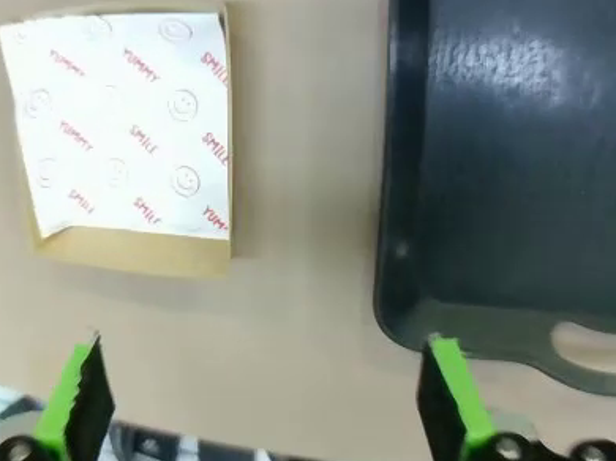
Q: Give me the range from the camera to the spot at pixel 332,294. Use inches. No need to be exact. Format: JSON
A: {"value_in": 13}
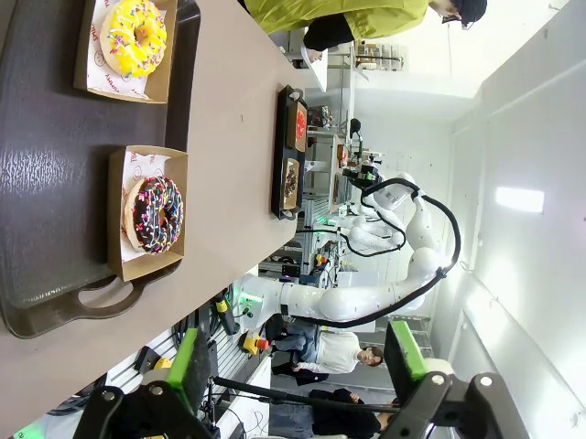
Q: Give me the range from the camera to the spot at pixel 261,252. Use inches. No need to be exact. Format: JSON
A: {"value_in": 34}
